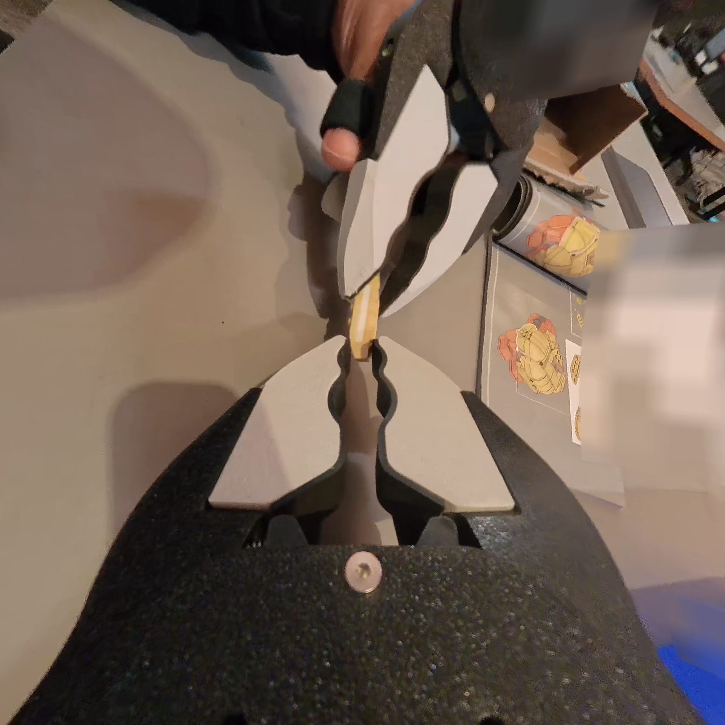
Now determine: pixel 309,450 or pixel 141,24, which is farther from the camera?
pixel 141,24
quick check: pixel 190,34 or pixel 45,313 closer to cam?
pixel 45,313
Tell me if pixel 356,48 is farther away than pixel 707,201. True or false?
False
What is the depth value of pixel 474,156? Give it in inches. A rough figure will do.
6
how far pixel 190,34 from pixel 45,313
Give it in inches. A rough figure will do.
9
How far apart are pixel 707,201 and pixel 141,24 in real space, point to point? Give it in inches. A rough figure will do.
208
